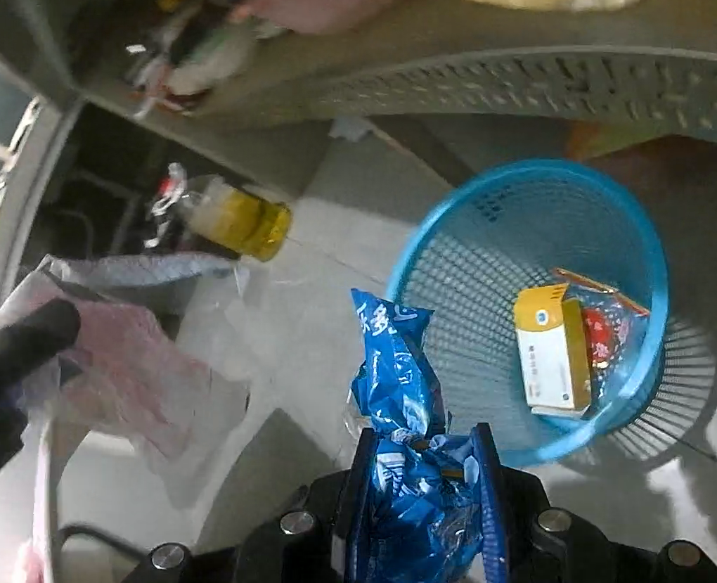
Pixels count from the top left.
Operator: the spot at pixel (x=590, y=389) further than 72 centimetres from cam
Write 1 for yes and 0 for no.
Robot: 0
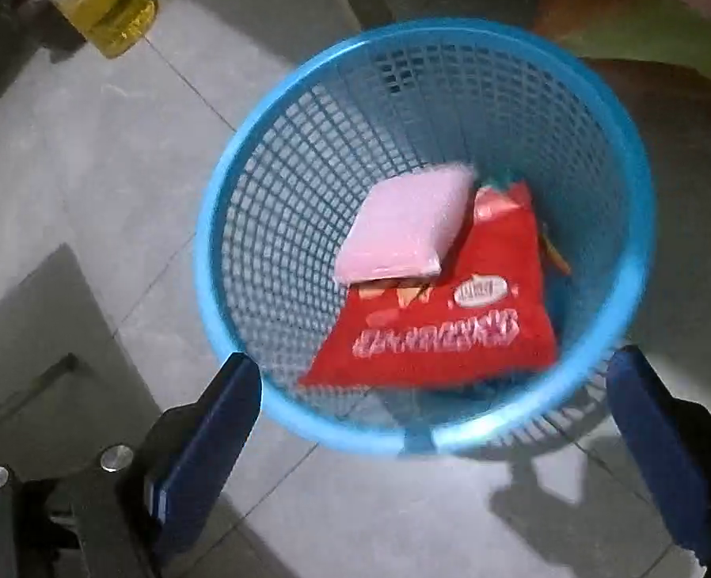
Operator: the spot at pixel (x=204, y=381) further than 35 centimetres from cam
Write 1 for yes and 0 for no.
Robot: 1
